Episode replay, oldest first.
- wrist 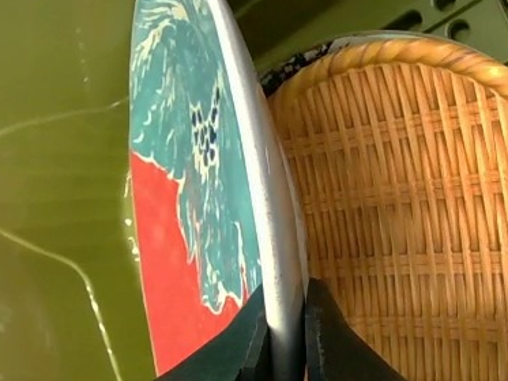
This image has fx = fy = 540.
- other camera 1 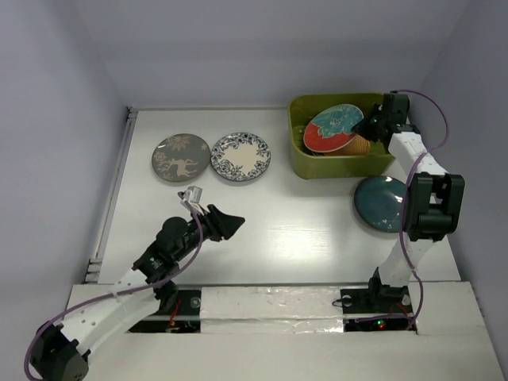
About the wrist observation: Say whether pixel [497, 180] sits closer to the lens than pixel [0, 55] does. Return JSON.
{"value": true}
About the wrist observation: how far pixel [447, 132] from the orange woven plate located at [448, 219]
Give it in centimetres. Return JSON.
{"value_cm": 3.5}
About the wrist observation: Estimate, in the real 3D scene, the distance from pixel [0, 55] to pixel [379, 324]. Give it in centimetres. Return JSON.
{"value_cm": 19.4}
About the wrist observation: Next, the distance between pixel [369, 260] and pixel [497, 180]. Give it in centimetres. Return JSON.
{"value_cm": 6.6}
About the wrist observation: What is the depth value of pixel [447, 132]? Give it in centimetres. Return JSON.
{"value_cm": 20.7}
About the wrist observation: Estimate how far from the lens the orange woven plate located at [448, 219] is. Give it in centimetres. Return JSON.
{"value_cm": 21.0}
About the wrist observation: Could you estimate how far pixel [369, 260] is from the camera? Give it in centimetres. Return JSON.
{"value_cm": 23.3}
